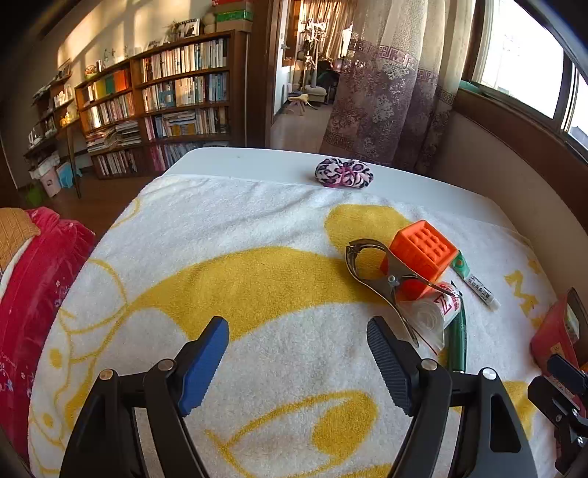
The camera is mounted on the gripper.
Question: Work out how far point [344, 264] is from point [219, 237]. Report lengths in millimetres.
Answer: Going straight from point [344, 264] to point [219, 237] covers 136 millimetres.

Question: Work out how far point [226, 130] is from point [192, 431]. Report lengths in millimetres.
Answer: Going straight from point [226, 130] to point [192, 431] covers 1634 millimetres.

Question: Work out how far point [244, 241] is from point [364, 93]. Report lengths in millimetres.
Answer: Going straight from point [244, 241] to point [364, 93] covers 677 millimetres.

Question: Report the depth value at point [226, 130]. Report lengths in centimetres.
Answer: In this image, the depth of point [226, 130] is roughly 132.7 centimetres.

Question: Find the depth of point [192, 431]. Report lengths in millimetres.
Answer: Measured from the camera, point [192, 431] is 111 millimetres away.

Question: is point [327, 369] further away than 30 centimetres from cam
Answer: no

